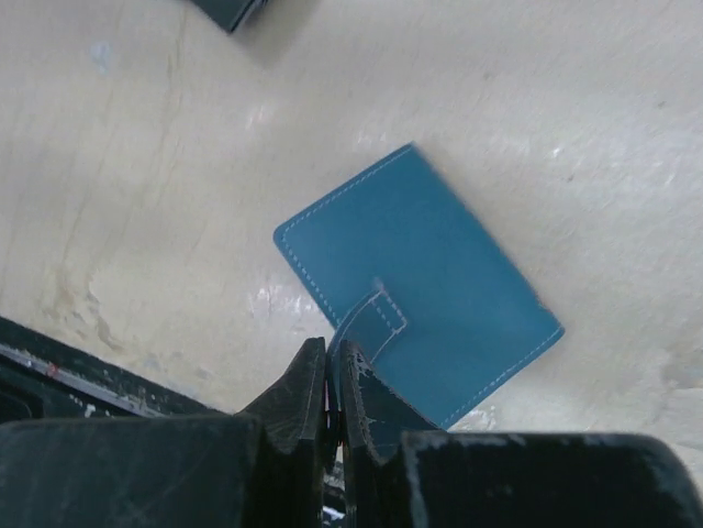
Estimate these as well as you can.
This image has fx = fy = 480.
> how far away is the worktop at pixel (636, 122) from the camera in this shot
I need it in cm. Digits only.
19
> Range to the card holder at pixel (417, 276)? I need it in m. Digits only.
0.20
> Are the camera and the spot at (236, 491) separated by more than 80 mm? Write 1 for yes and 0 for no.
0
